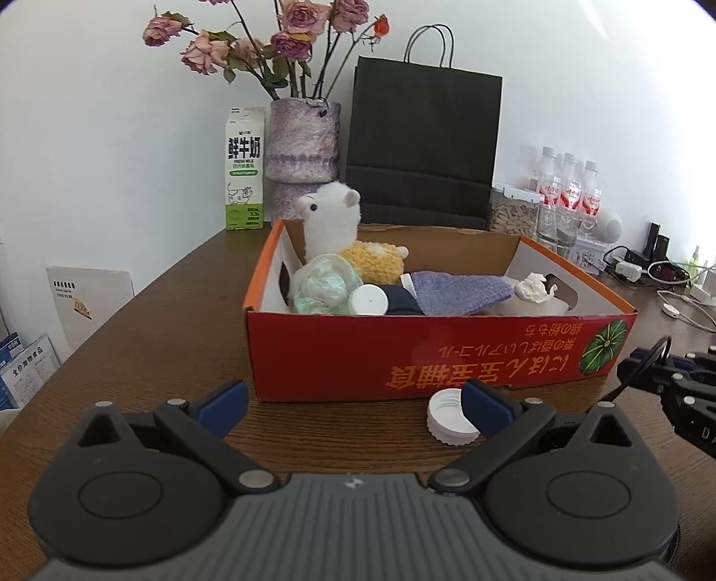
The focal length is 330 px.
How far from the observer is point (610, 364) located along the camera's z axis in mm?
247

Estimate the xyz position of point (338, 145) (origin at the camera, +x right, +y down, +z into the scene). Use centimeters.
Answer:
(-3.1, -27.6, 55.5)

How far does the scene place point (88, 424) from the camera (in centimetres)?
6.6

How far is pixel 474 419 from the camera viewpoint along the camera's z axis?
0.12 metres

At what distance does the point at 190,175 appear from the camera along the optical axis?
0.64 metres

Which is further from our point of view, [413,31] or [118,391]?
[413,31]

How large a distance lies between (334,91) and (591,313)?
567 mm

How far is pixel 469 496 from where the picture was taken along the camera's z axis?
0.178ft

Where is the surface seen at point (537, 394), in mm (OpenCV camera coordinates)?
(146, 77, 233)

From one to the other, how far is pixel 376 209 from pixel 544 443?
0.51 meters

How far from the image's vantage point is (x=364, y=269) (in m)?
0.34

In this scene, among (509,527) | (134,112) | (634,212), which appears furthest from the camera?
(634,212)

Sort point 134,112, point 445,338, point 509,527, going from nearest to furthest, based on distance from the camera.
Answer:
1. point 509,527
2. point 445,338
3. point 134,112

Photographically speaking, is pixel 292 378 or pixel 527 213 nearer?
pixel 292 378

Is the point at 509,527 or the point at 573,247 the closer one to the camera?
the point at 509,527

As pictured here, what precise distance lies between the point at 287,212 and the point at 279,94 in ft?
0.73

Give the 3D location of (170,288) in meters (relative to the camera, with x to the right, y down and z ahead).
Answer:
(-0.222, -0.013, 0.358)

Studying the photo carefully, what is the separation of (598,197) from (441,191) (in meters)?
0.40

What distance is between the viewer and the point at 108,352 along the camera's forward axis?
23.7cm

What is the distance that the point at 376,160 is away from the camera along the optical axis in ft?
1.71

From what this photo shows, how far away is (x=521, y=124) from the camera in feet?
1.85

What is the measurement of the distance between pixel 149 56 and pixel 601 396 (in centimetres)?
99.0

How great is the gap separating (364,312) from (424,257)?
0.20 meters
